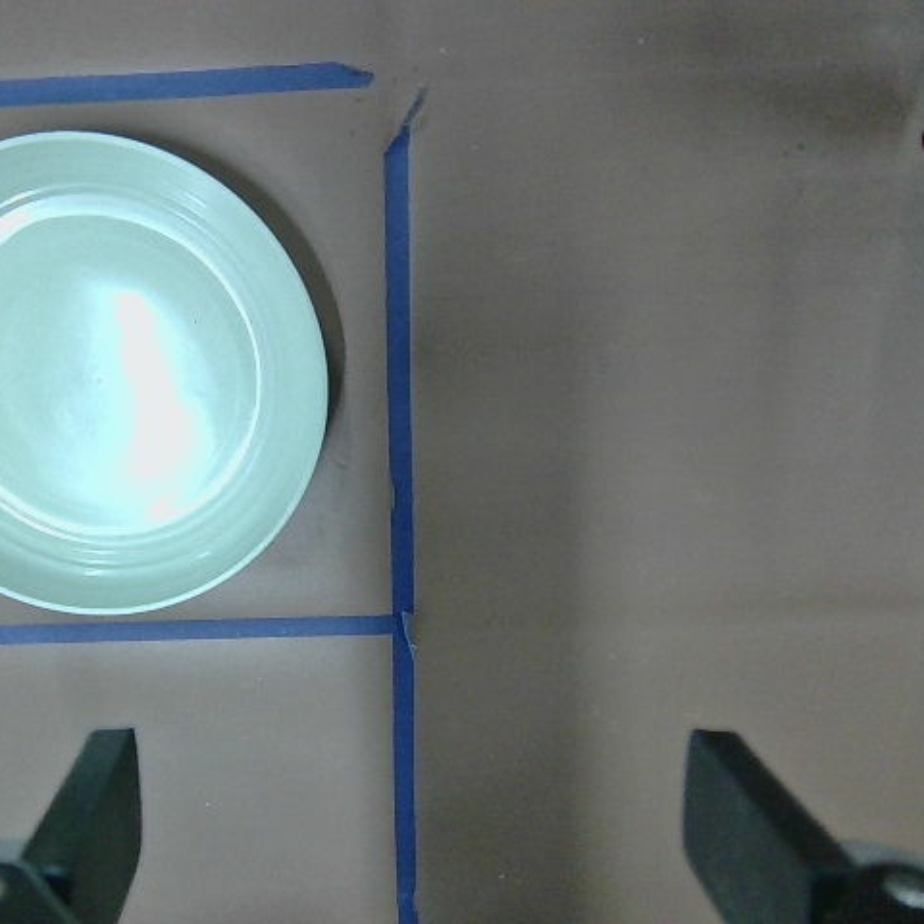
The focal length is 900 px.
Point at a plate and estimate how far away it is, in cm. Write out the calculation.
Pixel: (85, 360)
Edges: (85, 133), (85, 613)
Size in the image = 613 - 133 = 480 px
Real size: about 19.8 cm
Distance = focal length * real size / size in the image = 900 * 19.8 / 480 = 37.1 cm
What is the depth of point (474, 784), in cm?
44.1
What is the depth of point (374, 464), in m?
0.396
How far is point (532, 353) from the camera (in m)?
0.380
